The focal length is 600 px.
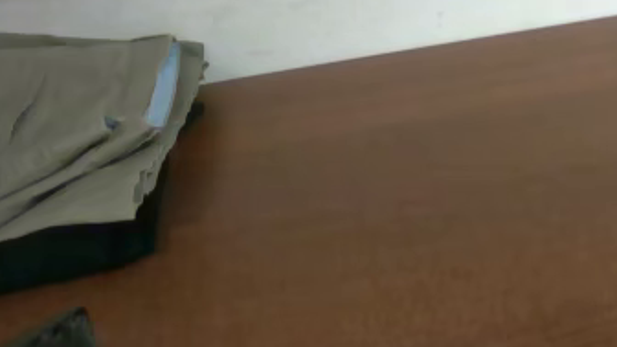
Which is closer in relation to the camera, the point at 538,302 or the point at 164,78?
the point at 538,302

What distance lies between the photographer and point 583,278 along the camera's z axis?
0.316m

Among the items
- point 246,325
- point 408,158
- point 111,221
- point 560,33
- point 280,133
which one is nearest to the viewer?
point 246,325

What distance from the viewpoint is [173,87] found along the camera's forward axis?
512 mm

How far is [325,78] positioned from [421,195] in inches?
8.83

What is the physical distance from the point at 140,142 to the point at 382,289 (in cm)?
20.3

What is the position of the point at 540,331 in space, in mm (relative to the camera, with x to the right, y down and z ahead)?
(118, 80, 295)

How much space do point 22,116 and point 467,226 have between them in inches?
14.31

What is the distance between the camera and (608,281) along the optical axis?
31.0 cm

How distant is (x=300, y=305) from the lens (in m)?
0.347

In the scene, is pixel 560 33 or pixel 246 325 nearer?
pixel 246 325

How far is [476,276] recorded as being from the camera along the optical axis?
33.5 cm

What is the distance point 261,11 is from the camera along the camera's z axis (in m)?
0.591

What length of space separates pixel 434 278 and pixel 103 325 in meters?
0.191

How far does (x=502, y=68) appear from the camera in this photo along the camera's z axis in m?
0.542

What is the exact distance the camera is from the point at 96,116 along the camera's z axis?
0.472 meters

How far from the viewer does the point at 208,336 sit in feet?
1.123

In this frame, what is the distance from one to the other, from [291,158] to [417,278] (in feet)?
0.561

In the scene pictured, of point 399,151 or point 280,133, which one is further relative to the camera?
point 280,133

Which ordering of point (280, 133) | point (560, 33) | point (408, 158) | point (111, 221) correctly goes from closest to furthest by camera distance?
point (111, 221)
point (408, 158)
point (280, 133)
point (560, 33)

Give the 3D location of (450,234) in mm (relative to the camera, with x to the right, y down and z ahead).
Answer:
(90, 38, 369)

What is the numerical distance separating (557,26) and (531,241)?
0.343 meters

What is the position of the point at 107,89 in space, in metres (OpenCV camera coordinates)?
(-0.164, -0.071, 0.517)
